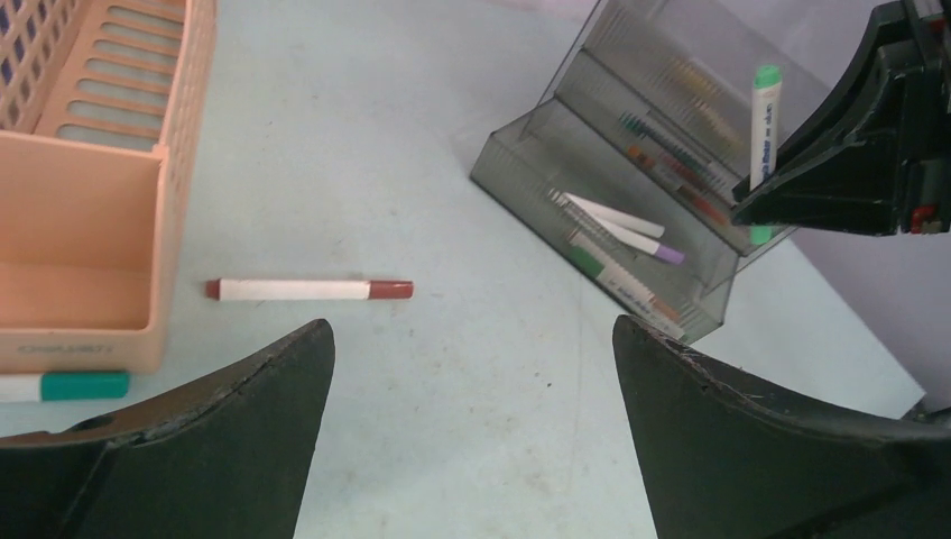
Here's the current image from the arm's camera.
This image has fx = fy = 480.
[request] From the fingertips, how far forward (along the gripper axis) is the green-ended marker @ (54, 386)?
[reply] 1.4 centimetres
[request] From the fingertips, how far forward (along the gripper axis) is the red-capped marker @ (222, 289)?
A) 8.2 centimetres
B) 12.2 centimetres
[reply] A
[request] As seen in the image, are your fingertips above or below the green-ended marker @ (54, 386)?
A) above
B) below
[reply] A
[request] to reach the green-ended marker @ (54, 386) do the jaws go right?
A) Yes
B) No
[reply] B
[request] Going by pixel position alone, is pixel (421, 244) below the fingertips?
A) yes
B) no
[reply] B
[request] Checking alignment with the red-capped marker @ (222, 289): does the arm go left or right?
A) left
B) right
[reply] A
